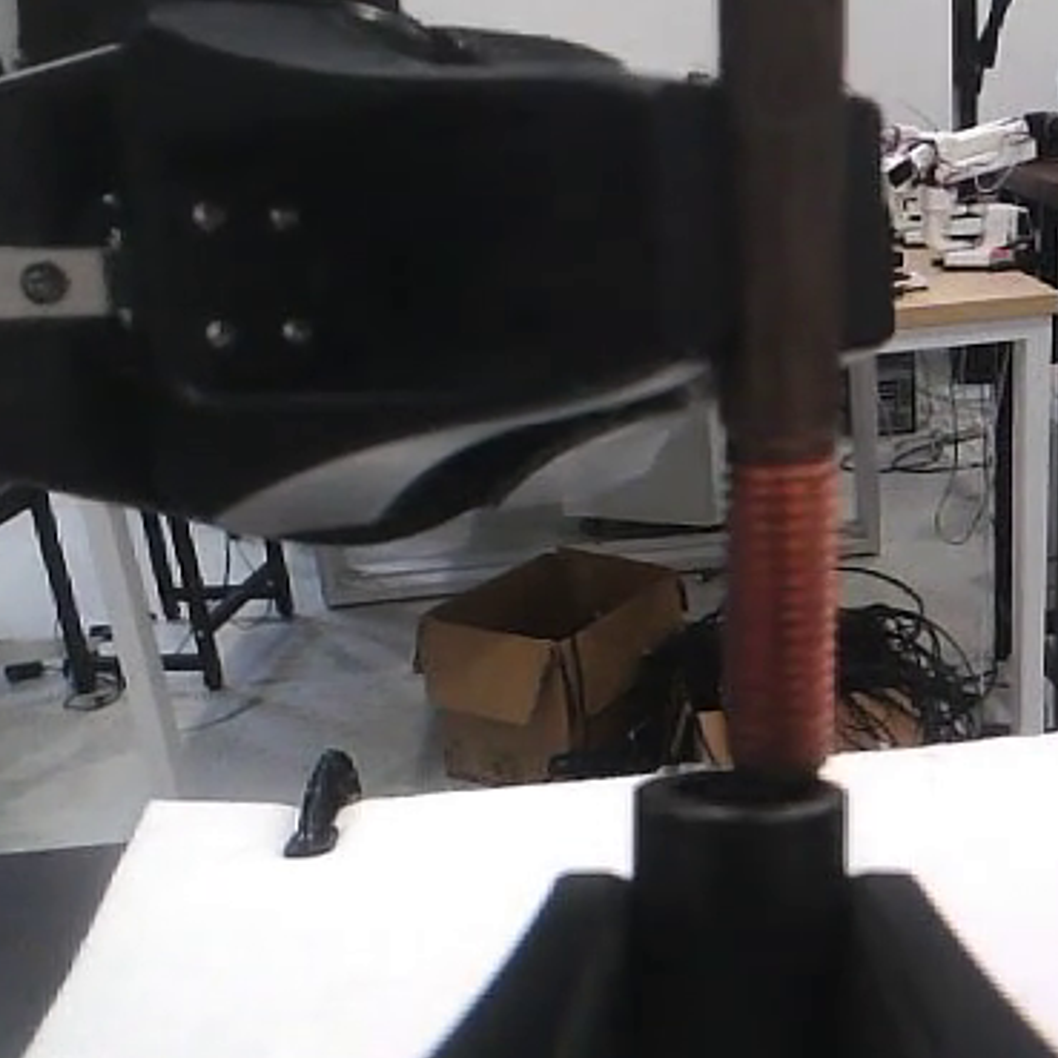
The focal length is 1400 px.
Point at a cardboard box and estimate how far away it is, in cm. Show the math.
Location: (526, 660)
Edge pixels: (441, 719), (682, 598)
Size in the image = sqrt((682 - 441)^2 + (719 - 598)^2) = 270 px
Physical size ≈ 41.4 cm
Depth = focal length * physical size / size in the image = 1400 * 41.4 / 270 = 214.7 cm
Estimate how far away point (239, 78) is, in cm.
13.3
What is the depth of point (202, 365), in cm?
14.3
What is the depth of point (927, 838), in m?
0.61
